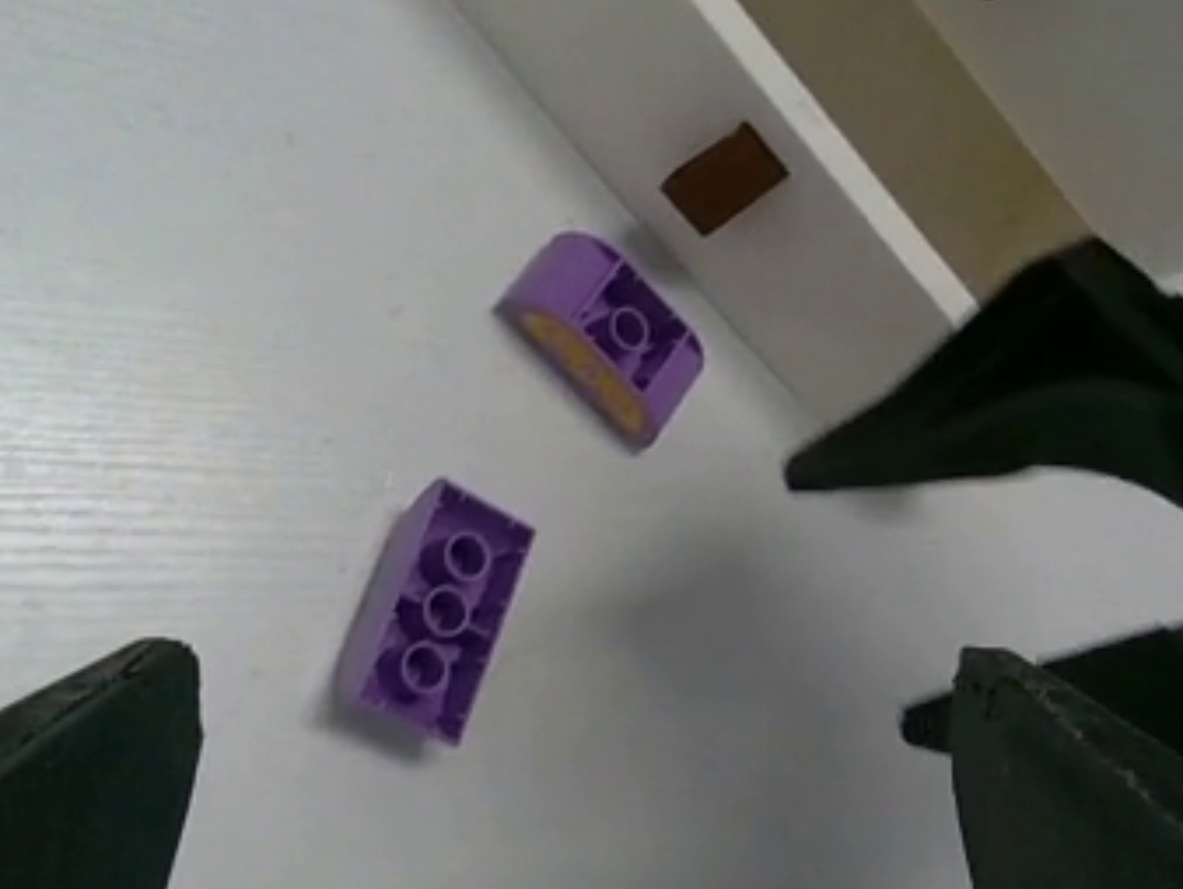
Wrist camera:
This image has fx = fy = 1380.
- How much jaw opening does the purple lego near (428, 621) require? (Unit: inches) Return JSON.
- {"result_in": 1.4}
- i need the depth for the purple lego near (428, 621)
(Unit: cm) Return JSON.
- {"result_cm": 35.3}
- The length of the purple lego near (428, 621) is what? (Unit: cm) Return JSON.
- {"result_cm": 6.1}
